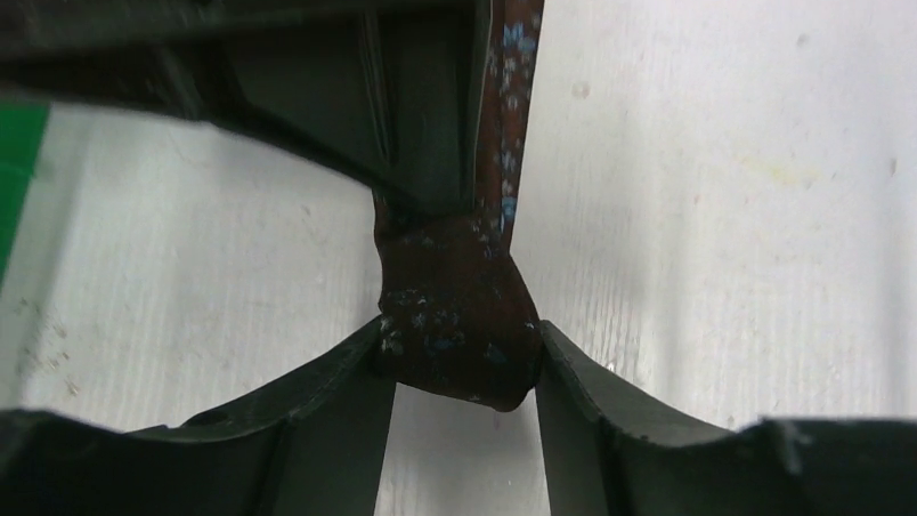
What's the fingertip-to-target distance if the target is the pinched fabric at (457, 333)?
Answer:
25 mm
